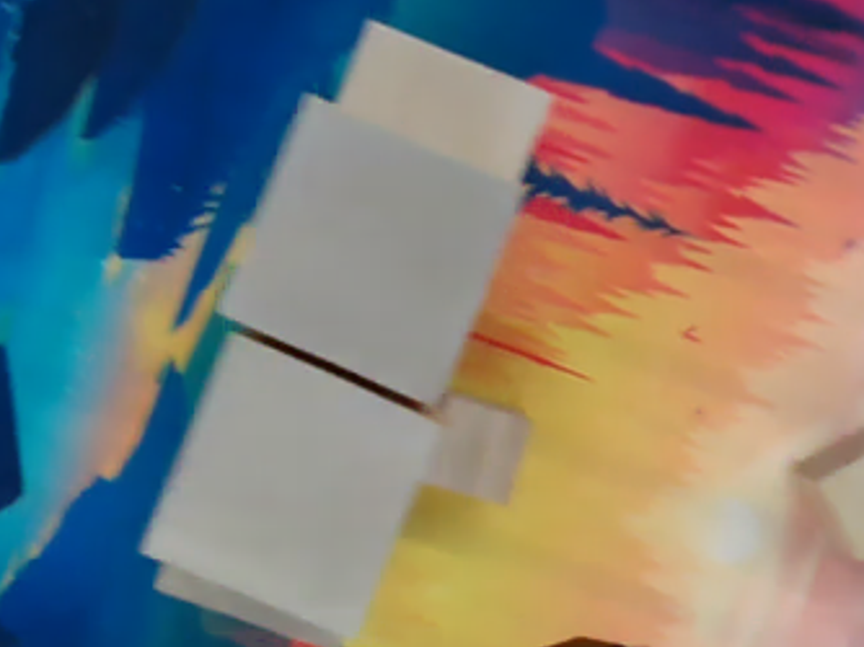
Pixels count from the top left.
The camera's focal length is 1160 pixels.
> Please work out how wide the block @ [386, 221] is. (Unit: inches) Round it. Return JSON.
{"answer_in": 2}
